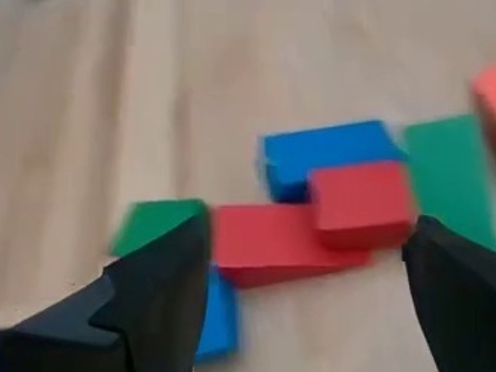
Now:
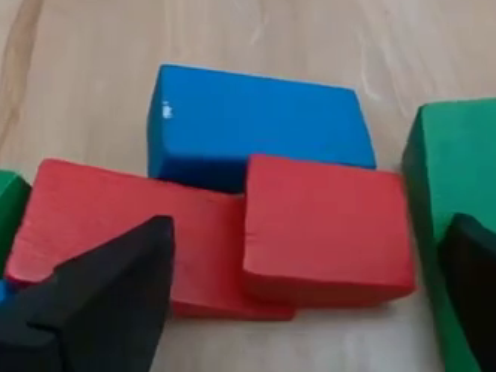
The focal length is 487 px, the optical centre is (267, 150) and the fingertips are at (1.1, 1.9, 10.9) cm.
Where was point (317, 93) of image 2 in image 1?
[357, 127]
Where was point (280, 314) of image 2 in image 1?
[349, 255]
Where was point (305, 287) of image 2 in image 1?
[357, 234]
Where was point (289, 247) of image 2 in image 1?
[342, 213]
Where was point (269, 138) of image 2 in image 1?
[332, 159]
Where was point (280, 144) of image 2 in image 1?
[338, 161]
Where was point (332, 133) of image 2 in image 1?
[368, 147]
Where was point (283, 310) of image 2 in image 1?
[350, 252]
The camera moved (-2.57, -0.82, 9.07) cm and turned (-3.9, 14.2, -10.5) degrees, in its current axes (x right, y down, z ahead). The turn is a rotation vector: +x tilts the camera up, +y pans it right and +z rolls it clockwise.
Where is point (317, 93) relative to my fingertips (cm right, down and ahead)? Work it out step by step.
In image 1: (357, 127)
Lens distortion: small
Without the rotation = (357, 127) rotated by (3.9, -14.2, 10.5) degrees = (242, 100)
Shift in x = 242 - 317 = -75 px
Pixels from centre = 242 - 267 = -25 px
Depth = (focal length * move right - pixels from centre * move ahead) / shift = (487 * (-2.57) - (-25) * 9.07) / (-75) = (-1251.59 - (-226.75)) / (-75) = -1024.84 / (-75) = 13.7 cm
Right of the camera = (x - centre x) * depth / focal length = (317 - 267) * 13.7 / 487 = 1.4 cm
Down from the camera = (y - centre y) * depth / focal length = (93 - 150) * 13.7 / 487 = -1.6 cm
From the fingertips = (right, down, depth) - fingertips = (1.4, -1.6, 13.7) - (1.1, 1.9, 10.9) = (0.3, -3.5, 2.8) cm
Would the fingertips close on that exact spot? no
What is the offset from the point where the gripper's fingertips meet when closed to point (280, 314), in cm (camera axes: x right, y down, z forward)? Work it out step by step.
In image 1: (349, 255)
Lens distortion: small
Without the rotation = (349, 255) rotated by (3.9, -14.2, 10.5) degrees = (211, 222)
Shift in y = 222 - 314 = -92 px
Pixels from centre = 222 - 150 = 72 px
Depth = (focal length * move down - pixels from centre * move ahead) / shift = (487 * (-0.82) - 72 * 9.07) / (-92) = (-399.34 - 653.04) / (-92) = -1052.38 / (-92) = 11.4 cm
Right of the camera = (x - centre x) * depth / focal length = (280 - 267) * 11.4 / 487 = 0.3 cm
Down from the camera = (y - centre y) * depth / focal length = (314 - 150) * 11.4 / 487 = 3.8 cm
From the fingertips = (right, down, depth) - fingertips = (0.3, 3.8, 11.4) - (1.1, 1.9, 10.9) = (-0.8, 1.9, 0.5) cm
Would the fingertips close on that exact spot? no
